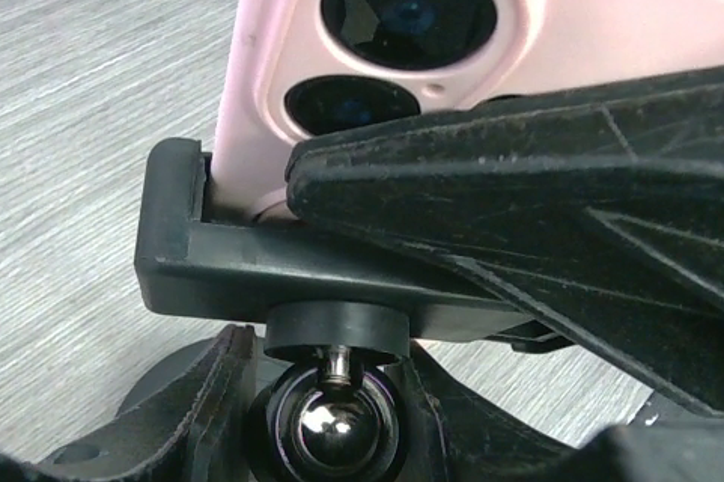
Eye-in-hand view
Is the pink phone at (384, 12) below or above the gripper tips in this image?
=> above
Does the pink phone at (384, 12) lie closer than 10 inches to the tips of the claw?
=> yep
